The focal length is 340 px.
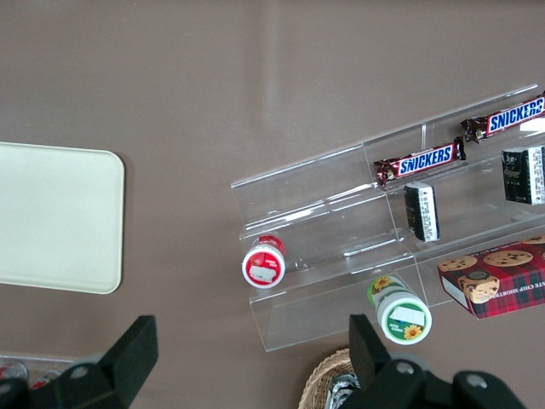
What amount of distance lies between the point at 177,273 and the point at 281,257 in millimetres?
285

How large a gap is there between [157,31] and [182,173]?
237mm

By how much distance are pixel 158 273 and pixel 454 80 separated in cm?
60.2

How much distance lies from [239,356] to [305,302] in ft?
0.62

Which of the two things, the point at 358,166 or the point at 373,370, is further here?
the point at 358,166

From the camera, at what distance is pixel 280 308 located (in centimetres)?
55.4

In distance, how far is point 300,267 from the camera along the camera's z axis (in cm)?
59.4

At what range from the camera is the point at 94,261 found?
0.62 metres

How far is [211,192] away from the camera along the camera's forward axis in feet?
1.94

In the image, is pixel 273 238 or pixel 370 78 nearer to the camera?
pixel 273 238

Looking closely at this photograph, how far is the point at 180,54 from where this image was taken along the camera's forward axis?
569 mm

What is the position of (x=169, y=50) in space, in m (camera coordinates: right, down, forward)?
(-0.181, -0.254, 0.569)

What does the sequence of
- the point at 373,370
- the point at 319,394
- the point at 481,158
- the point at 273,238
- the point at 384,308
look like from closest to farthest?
the point at 373,370, the point at 384,308, the point at 273,238, the point at 481,158, the point at 319,394

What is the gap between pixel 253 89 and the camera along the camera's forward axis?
568 millimetres

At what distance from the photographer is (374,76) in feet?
1.82

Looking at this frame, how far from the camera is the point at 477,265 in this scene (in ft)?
1.31

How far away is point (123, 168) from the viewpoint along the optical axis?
23.41 inches

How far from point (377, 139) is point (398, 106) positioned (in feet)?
0.21

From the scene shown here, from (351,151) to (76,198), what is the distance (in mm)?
494

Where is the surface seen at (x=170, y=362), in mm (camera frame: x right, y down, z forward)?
(-201, 302, 638)

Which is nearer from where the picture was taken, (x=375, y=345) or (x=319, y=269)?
(x=375, y=345)

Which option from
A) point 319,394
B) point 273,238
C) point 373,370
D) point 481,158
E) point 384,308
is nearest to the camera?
point 373,370

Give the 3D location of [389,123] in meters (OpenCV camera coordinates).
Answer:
(0.186, -0.130, 0.563)
